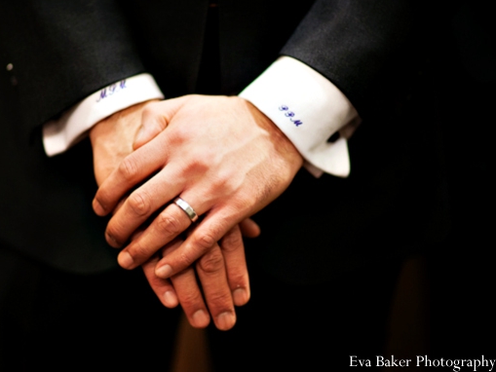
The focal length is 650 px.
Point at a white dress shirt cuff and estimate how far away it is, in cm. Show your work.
Location: (307, 113)
Edge pixels: (269, 67), (349, 172)
Apparent size = √((349 − 269)² + (172 − 67)²) = 132 px
True size ≈ 10.5 cm
Depth = focal length × true size / apparent size = 650 × 10.5 / 132 = 51.7 cm
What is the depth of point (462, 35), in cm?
71.1
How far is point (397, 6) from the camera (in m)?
0.512
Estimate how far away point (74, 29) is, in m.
0.547
